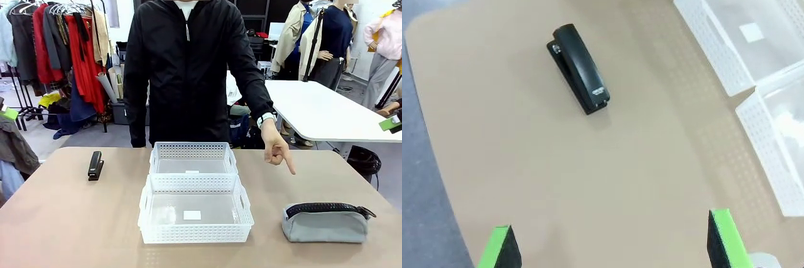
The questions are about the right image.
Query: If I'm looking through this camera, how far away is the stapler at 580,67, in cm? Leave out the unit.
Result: 43.5
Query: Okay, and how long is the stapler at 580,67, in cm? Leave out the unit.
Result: 11.7
